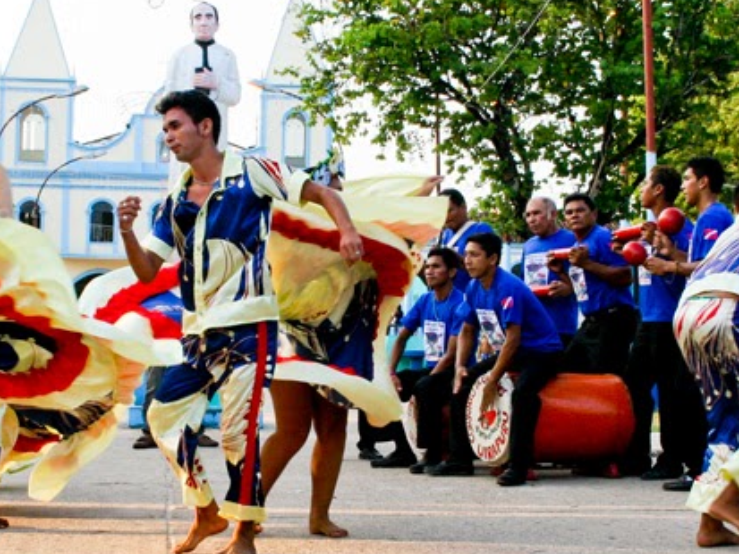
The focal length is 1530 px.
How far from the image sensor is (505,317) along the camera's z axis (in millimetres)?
10033

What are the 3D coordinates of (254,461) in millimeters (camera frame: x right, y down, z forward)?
(-480, 775, 6411)

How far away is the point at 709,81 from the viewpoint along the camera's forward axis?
32.2 metres

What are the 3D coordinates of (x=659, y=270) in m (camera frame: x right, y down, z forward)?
(1.45, -0.03, 7.74)

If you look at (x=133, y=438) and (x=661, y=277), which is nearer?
(x=661, y=277)

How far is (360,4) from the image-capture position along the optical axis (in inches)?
1324

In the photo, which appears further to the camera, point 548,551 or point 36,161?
point 36,161

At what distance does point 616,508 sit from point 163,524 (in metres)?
2.52

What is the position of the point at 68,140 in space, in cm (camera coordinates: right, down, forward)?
(-1287, -586, 6508)

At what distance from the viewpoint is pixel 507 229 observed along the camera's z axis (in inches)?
1270

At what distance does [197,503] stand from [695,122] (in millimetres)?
27004

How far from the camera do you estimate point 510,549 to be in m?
6.72

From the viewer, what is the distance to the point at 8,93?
6384cm

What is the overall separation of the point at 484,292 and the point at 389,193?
2.74 m

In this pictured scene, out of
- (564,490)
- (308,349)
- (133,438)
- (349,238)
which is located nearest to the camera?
(349,238)

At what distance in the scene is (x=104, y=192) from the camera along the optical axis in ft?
214

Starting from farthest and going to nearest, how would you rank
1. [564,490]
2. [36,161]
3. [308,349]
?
[36,161] > [564,490] > [308,349]

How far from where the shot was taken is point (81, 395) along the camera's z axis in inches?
239

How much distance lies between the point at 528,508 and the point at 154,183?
58658mm

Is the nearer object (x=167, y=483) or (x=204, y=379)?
(x=204, y=379)

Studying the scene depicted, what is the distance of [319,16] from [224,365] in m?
28.5

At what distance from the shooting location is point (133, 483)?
31.5 ft

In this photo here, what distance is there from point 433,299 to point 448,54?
21.9 m
